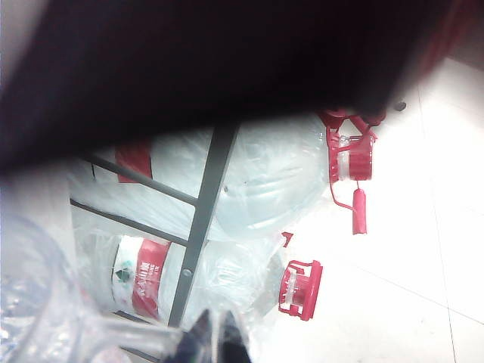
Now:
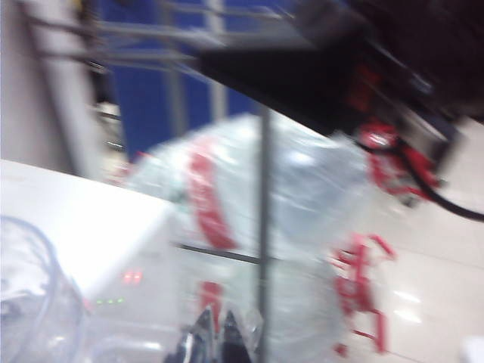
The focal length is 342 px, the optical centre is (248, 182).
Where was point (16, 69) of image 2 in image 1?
out of view
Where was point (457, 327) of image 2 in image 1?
[395, 237]
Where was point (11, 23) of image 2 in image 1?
out of view
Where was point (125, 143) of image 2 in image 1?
out of view
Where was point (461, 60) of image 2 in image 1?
moved
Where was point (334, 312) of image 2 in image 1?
[316, 171]
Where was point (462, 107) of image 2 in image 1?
moved
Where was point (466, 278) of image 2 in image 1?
[409, 194]
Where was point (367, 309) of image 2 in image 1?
[361, 173]
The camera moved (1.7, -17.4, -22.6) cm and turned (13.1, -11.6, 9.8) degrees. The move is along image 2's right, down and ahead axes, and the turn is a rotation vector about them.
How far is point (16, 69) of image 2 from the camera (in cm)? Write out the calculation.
Match in image 1: out of view, so can't triangulate
Depth ≈ 44.5 cm
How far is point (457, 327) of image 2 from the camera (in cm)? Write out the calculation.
Match in image 1: (395, 237)
Lens distortion: small
With the camera's turn undone = (395, 237) rotated by (-13.1, 11.6, -9.8) degrees = (516, 296)
Parallax in x = 516 - 457 = 59 px
Pixels from centre = 516 - 248 = 268 px
Depth = (focal length * move right - pixels from centre * move ahead) / parallax = (342 * 1.7 - 268 * (-22.6)) / 59 = (581.4 - (-6056.8)) / 59 = 6638.2 / 59 = 112.5 cm
